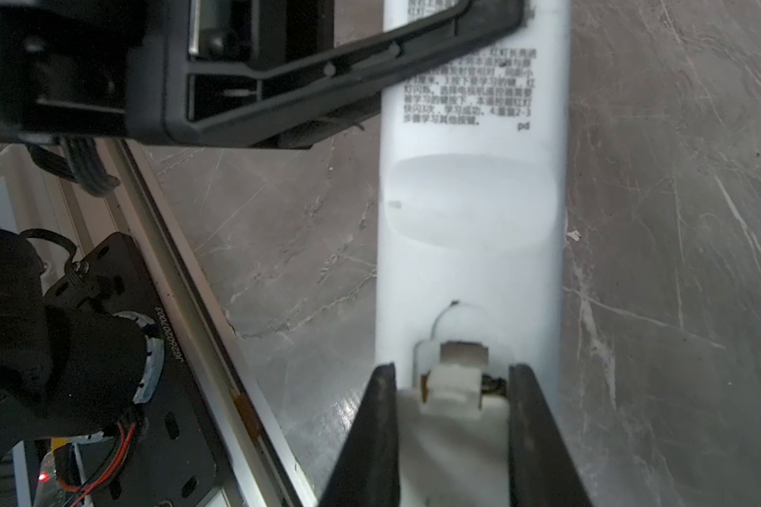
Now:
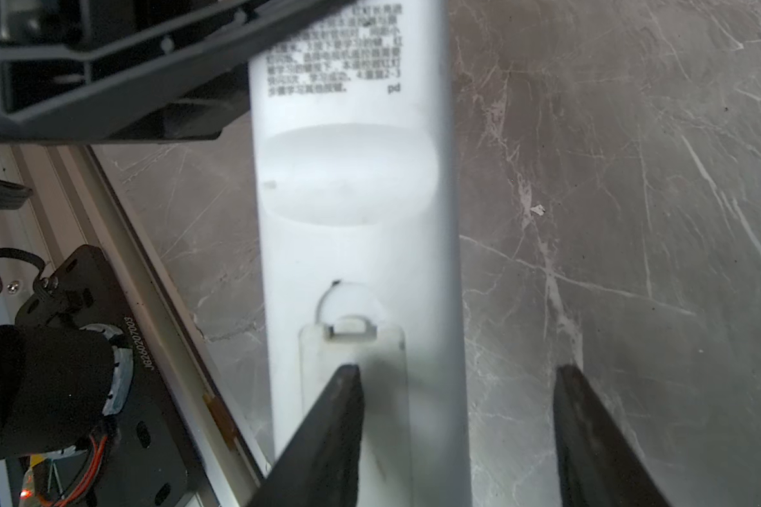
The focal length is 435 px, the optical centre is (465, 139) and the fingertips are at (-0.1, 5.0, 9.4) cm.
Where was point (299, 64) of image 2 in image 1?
[436, 95]
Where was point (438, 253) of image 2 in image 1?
[551, 283]
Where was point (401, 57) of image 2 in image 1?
[532, 98]
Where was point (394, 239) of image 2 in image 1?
[511, 266]
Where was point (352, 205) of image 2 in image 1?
[473, 231]
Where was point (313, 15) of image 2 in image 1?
[457, 52]
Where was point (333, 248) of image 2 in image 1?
[453, 269]
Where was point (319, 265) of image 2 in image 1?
[438, 284]
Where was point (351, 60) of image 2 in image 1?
[485, 97]
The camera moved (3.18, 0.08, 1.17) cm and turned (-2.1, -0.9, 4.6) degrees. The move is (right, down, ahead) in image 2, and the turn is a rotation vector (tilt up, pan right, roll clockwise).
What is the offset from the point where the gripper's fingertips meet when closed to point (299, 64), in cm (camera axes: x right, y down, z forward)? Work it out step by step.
Same point in image 1: (436, 95)
Lens distortion: small
Without the rotation = (436, 95) rotated by (2.1, 0.9, -4.6) degrees = (439, 81)
Parallax in x = 439 - 299 = 140 px
Pixels from centre = 439 - 465 = -26 px
Depth = (focal length * move right - pixels from centre * move ahead) / parallax = (435 * 3.18 - (-26) * 1.17) / 140 = (1383.3 - (-30.42)) / 140 = 1413.72 / 140 = 10.1 cm
Right of the camera = (x - centre x) * depth / focal length = (299 - 465) * 10.1 / 435 = -3.9 cm
Down from the camera = (y - centre y) * depth / focal length = (64 - 139) * 10.1 / 435 = -1.7 cm
Offset = (right, down, depth) - fingertips = (-3.9, -1.7, 10.1) - (-0.1, 5.0, 9.4) = (-3.8, -6.7, 0.7) cm
Between the fingers? no
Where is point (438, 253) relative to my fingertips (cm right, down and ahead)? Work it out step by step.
Same point in image 1: (551, 283)
Lens distortion: small
Without the rotation = (551, 283) rotated by (2.1, 0.9, -4.6) degrees = (568, 258)
Parallax in x = 568 - 438 = 130 px
Pixels from centre = 568 - 465 = 103 px
Depth = (focal length * move right - pixels from centre * move ahead) / parallax = (435 * 3.18 - 103 * 1.17) / 130 = (1383.3 - 120.51) / 130 = 1262.79 / 130 = 9.7 cm
Right of the camera = (x - centre x) * depth / focal length = (438 - 465) * 9.7 / 435 = -0.6 cm
Down from the camera = (y - centre y) * depth / focal length = (253 - 139) * 9.7 / 435 = 2.5 cm
Offset = (right, down, depth) - fingertips = (-0.6, 2.5, 9.7) - (-0.1, 5.0, 9.4) = (-0.5, -2.5, 0.3) cm
Between the fingers? no
